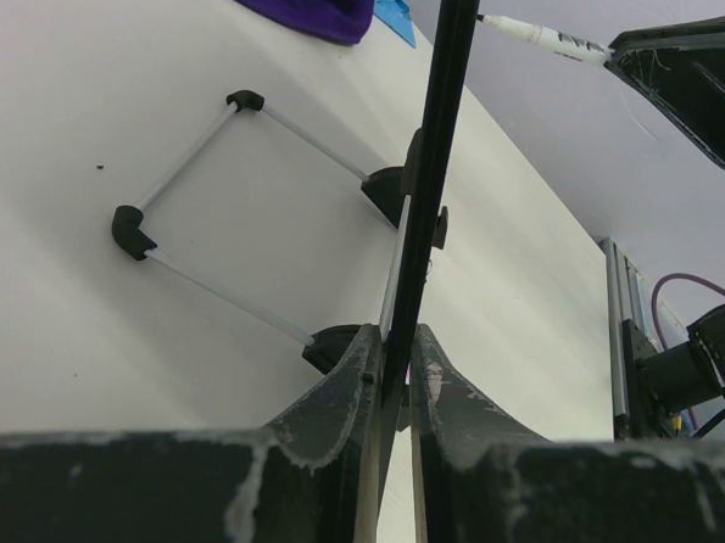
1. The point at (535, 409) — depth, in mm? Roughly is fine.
385
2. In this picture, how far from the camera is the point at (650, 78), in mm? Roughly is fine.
245
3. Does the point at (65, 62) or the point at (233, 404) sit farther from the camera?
point at (65, 62)
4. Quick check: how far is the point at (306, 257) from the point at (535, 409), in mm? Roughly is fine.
213
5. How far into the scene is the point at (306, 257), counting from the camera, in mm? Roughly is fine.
301
